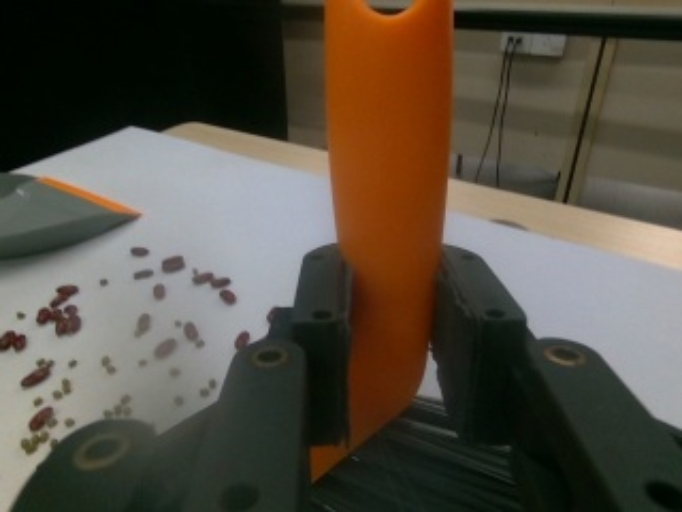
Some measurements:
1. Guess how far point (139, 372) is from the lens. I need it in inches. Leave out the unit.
11
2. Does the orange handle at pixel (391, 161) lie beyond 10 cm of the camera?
No.
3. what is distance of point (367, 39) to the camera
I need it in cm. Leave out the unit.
8
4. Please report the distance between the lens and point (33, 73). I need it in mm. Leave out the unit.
812
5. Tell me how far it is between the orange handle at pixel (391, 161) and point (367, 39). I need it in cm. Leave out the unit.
2
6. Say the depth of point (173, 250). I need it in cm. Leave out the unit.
40
